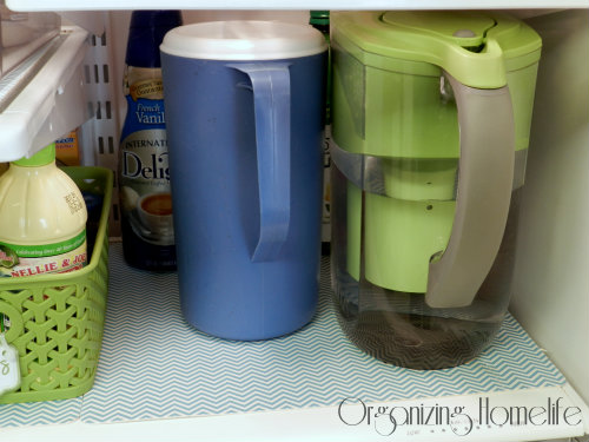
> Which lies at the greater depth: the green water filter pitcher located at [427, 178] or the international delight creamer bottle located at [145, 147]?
The international delight creamer bottle.
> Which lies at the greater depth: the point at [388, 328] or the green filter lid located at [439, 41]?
The point at [388, 328].
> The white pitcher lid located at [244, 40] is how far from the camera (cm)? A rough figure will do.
84 cm.
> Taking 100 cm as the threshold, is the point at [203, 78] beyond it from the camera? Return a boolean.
False
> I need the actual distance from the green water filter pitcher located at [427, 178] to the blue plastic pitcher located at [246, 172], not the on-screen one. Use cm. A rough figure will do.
14 cm.
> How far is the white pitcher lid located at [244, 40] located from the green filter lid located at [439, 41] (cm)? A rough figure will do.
14 cm.
